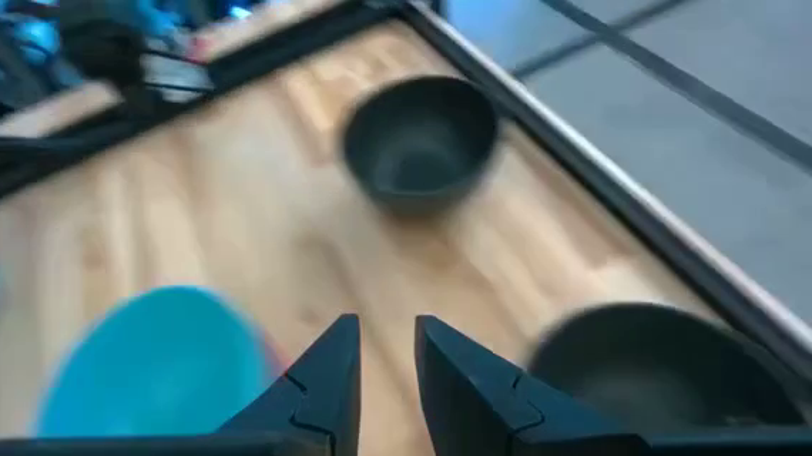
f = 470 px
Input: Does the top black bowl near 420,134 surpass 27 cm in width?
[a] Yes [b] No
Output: [b]
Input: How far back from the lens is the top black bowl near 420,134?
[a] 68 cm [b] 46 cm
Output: [b]
